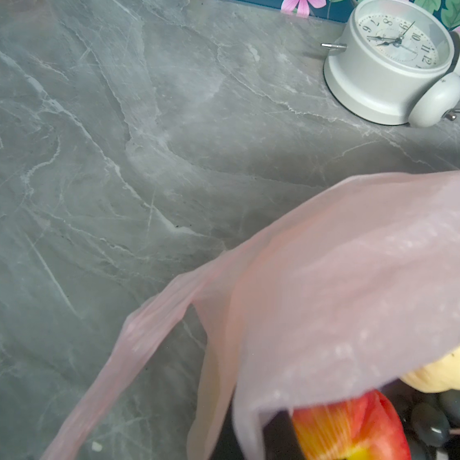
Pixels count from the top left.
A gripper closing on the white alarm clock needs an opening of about 118 millimeters.
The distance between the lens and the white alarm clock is 236 millimeters.
